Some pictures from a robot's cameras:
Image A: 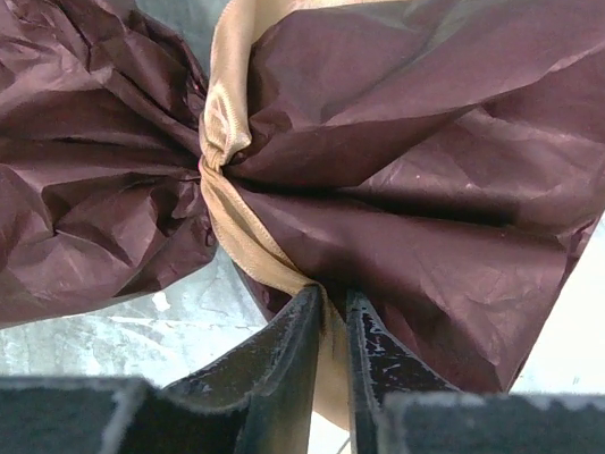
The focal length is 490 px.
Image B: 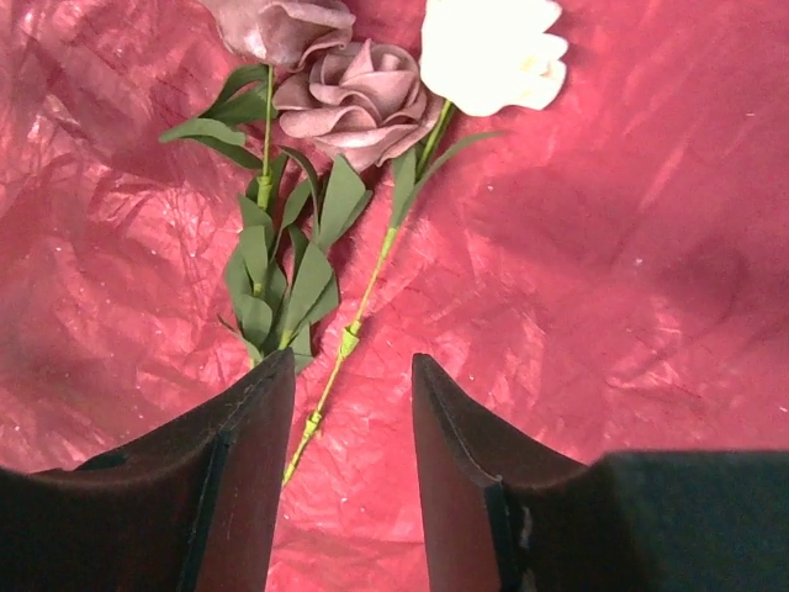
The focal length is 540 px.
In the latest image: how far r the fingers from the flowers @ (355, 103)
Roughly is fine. 0.08 m.
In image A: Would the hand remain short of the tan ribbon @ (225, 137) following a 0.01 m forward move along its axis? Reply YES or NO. YES.
